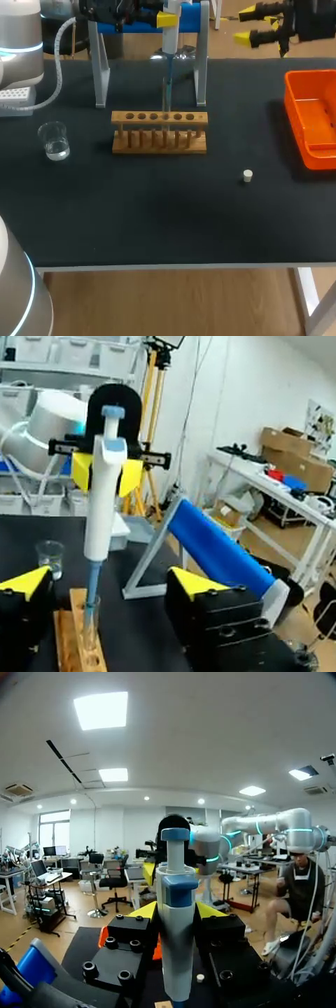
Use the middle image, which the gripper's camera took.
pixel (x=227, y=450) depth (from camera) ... 251 cm
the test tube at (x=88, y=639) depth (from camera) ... 32 cm
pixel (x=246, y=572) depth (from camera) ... 34 cm
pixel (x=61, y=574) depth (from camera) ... 58 cm
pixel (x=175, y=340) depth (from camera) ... 157 cm
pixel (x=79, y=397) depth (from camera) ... 161 cm
